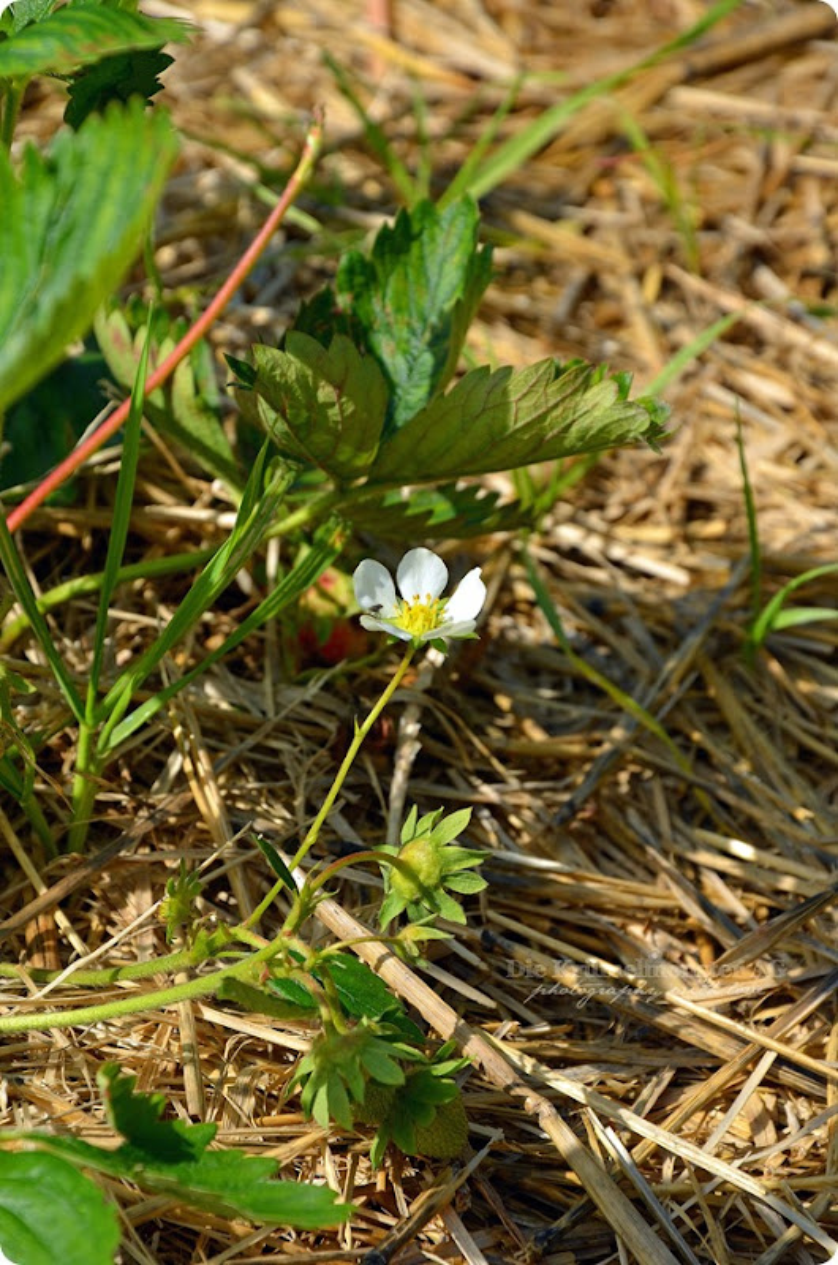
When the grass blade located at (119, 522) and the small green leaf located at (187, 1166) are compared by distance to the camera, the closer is the small green leaf.
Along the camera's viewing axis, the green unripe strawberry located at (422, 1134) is 405 mm out.
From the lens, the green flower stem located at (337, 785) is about 388 mm away.
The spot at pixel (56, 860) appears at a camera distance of 447 mm.
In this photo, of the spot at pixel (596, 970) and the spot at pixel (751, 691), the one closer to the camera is the spot at pixel (596, 970).
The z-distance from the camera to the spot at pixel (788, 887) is 491 mm.
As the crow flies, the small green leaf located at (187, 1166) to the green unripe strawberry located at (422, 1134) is 60 mm.
